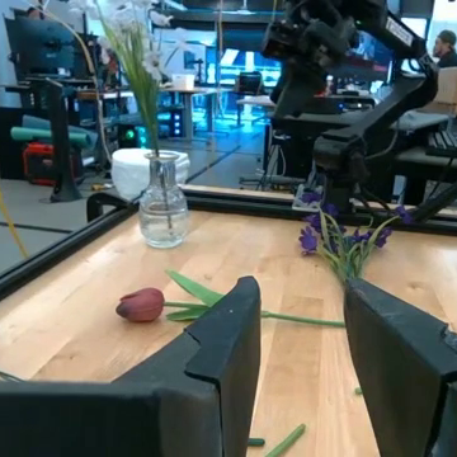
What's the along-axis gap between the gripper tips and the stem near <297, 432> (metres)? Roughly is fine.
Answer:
The remaining forward travel before the fingers are even with the stem near <297, 432> is 0.13 m.
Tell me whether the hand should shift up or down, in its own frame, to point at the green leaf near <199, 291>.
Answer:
For pointing at the green leaf near <199, 291>, the required vertical shift in the tool frame is down.
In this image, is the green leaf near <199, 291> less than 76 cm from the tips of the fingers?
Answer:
yes
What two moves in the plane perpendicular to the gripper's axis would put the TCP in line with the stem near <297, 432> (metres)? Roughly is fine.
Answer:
To center the stem near <297, 432> on the tool axis, the gripper moves 0.01 m right and 0.18 m down.
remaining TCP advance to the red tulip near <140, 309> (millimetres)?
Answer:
The along-axis distance from the fingertips to the red tulip near <140, 309> works out to 261 mm.
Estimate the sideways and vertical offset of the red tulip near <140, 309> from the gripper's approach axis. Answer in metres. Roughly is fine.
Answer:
To center the red tulip near <140, 309> on the tool axis, the gripper moves 0.14 m left and 0.16 m down.
